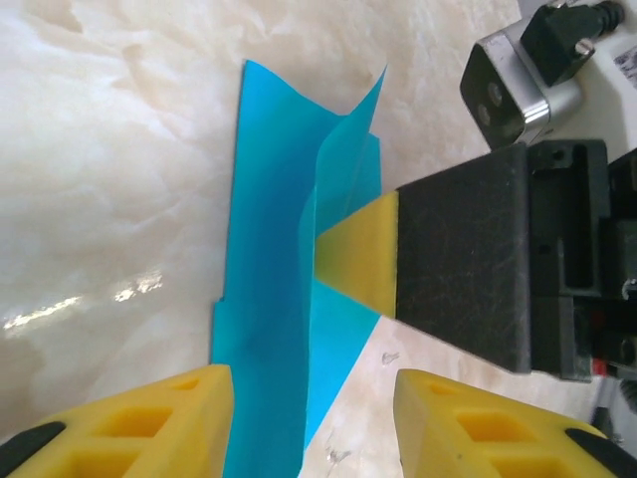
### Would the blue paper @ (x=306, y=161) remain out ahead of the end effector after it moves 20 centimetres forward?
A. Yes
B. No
B.

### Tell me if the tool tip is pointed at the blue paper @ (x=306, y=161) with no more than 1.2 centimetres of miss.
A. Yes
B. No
B.

